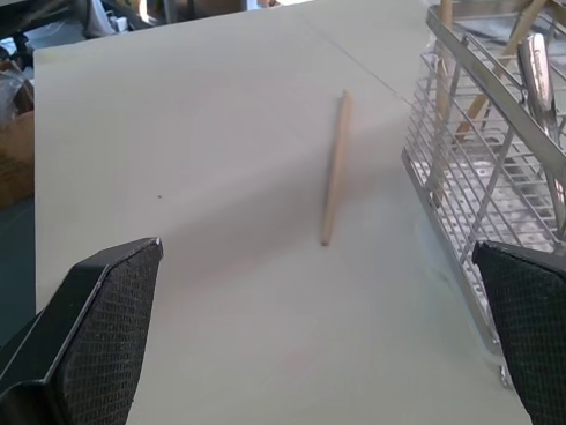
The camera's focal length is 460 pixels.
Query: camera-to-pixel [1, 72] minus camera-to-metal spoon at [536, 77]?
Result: 112.7 centimeters
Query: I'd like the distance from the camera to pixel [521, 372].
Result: 8.7 centimeters
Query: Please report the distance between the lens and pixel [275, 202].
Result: 38.3 centimeters
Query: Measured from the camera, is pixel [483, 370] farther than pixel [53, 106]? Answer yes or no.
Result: no
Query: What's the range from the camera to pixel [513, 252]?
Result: 9.2 centimeters
